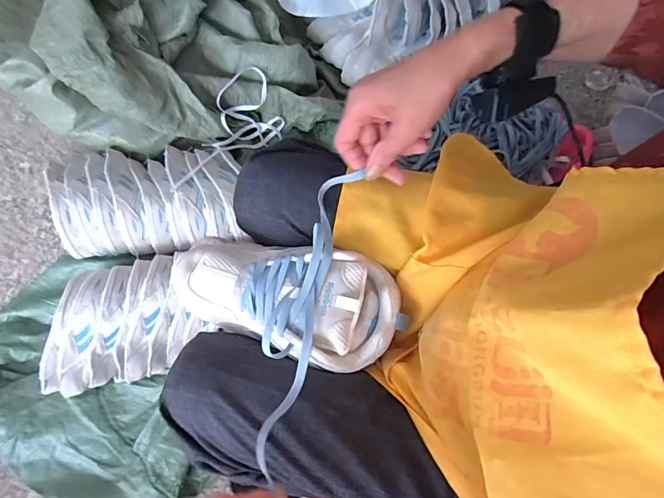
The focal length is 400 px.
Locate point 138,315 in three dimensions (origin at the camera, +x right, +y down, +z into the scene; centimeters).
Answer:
(-31.7, 10.8, 65.4)

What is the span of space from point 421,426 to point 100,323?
0.536 meters

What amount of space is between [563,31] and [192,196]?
22.96 inches

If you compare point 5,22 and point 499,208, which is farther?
point 5,22

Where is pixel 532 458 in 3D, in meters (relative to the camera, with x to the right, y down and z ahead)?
(0.118, 0.123, 0.243)

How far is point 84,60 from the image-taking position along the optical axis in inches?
25.66

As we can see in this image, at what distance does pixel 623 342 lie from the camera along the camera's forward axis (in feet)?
0.588

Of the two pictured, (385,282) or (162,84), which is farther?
(162,84)

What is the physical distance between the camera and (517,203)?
0.403 metres

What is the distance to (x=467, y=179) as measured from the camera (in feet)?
1.374

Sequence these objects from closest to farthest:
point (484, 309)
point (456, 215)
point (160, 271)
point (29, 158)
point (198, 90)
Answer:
point (484, 309) < point (456, 215) < point (160, 271) < point (198, 90) < point (29, 158)

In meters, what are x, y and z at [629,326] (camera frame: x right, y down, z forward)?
(0.126, 0.033, 0.174)

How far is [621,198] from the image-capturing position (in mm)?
257

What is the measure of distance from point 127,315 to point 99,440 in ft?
0.821

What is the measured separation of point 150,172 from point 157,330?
0.308m

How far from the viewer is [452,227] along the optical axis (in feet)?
1.257

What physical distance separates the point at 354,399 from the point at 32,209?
821 millimetres

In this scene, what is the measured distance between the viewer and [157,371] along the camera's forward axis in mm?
702

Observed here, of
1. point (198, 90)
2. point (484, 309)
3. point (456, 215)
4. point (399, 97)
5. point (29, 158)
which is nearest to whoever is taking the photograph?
point (484, 309)

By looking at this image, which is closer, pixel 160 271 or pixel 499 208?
pixel 499 208

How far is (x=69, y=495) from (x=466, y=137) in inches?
32.75

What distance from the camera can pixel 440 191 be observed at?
15.69 inches

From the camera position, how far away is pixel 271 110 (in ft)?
2.740
